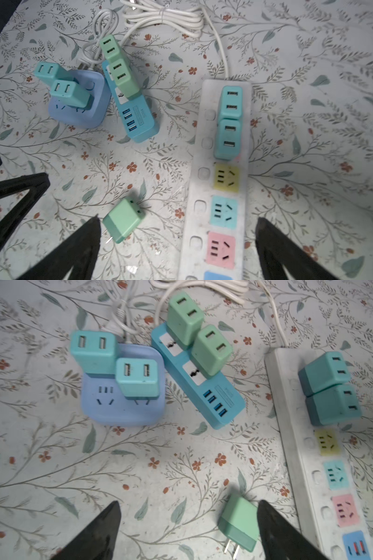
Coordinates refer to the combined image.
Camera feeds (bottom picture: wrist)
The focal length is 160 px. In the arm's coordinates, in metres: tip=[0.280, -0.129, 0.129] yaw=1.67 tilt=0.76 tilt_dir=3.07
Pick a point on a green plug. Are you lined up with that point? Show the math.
Green plug: pixel (239, 524)
Going straight down, the gripper lands at: (172, 488)
Offset right in the image ≈ 0.077 m
Offset up in the image ≈ -0.036 m
Image right, in the arm's axes = (cos(yaw), sin(yaw)) = (cos(1.67), sin(1.67)) = (-0.099, 0.995)
Image up, in the arm's axes = (-sin(yaw), cos(yaw)) = (-0.995, -0.099)
Move = offset right · image right + offset up · image up = 0.077 · (-0.099, 0.995) + (-0.036) · (-0.995, -0.099) = (0.028, 0.080) m
Target = tip + move = (0.280, -0.129) + (0.028, 0.080) = (0.308, -0.049) m
Distance to move = √(0.028² + 0.080²) = 0.085 m
Lined up (within 0.02 m)? 0.085 ≥ 0.02, so no
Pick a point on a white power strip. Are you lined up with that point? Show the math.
White power strip: pixel (304, 450)
Going straight down, the gripper lands at: (172, 488)
Offset right in the image ≈ 0.178 m
Offset up in the image ≈ 0.045 m
Image right, in the arm's axes = (cos(yaw), sin(yaw)) = (cos(1.67), sin(1.67)) = (-0.099, 0.995)
Image up, in the arm's axes = (-sin(yaw), cos(yaw)) = (-0.995, -0.099)
Move = offset right · image right + offset up · image up = 0.178 · (-0.099, 0.995) + 0.045 · (-0.995, -0.099) = (-0.062, 0.173) m
Target = tip + move = (0.280, -0.129) + (-0.062, 0.173) = (0.218, 0.044) m
Distance to move = √((-0.062)² + 0.173²) = 0.184 m
Lined up (within 0.02 m)? 0.184 ≥ 0.02, so no
